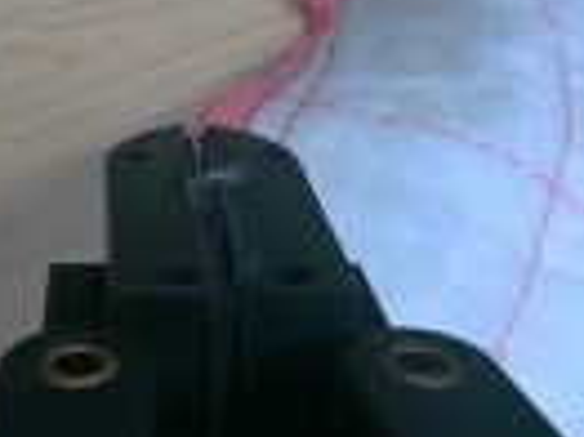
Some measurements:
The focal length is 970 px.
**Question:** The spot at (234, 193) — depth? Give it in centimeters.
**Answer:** ~9.7 cm

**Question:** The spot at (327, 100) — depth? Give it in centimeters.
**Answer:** ~18.1 cm

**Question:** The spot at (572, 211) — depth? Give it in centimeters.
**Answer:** ~17.4 cm

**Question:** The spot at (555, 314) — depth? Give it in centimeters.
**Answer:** ~16.3 cm

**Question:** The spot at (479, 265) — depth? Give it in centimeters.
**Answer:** ~16.1 cm

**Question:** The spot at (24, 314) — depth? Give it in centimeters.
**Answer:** ~16.4 cm

